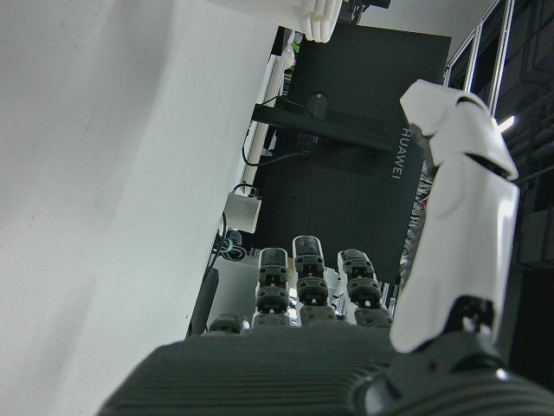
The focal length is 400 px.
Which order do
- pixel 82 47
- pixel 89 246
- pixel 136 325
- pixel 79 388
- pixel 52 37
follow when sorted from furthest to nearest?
pixel 136 325, pixel 79 388, pixel 89 246, pixel 82 47, pixel 52 37

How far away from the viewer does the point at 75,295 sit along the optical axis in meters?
0.263

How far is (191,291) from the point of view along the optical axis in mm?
560

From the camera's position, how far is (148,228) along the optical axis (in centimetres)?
35.2

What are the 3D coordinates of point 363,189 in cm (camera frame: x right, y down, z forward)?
(17.7, -4.5, 82.8)

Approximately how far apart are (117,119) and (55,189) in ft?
0.214

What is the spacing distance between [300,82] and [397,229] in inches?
14.75

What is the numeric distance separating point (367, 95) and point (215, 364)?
0.830 metres

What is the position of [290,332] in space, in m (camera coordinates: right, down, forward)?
(0.003, 0.029, 0.096)

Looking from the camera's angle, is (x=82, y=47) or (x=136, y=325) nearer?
(x=82, y=47)

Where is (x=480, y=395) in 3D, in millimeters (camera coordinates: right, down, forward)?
(34, 31, 66)

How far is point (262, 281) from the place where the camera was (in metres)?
0.221

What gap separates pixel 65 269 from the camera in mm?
244

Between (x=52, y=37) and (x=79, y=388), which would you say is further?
(x=79, y=388)

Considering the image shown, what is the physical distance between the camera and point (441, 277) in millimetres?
84

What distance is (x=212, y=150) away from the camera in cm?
48.7

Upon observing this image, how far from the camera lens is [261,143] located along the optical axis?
1168 millimetres

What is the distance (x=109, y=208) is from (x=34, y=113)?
0.101 m

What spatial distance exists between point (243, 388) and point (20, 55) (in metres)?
0.169

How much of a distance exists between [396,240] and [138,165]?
0.630m

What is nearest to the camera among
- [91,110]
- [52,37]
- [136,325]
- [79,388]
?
[52,37]

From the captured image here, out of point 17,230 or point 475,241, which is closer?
point 475,241

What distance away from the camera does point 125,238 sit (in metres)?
0.312
